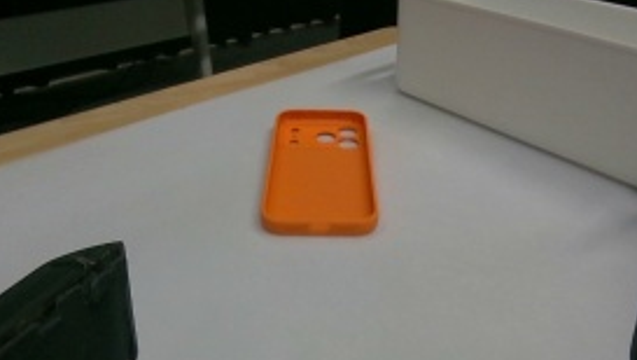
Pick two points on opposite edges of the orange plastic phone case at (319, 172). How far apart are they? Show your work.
Physical size ≈ 7.7 cm
Endpoints: (267, 172), (372, 172)
Size in the image = 372 - 267 = 105 px
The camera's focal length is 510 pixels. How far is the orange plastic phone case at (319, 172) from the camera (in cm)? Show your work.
Distance from the camera = focal length * physical size / size in the image = 510 * 7.7 / 105 = 37.4 cm
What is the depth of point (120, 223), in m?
0.324
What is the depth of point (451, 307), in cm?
27.3
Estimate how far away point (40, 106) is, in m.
1.875
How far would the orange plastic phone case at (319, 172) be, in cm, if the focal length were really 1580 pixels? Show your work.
Distance from the camera = focal length * physical size / size in the image = 1580 * 7.7 / 105 = 115.9 cm
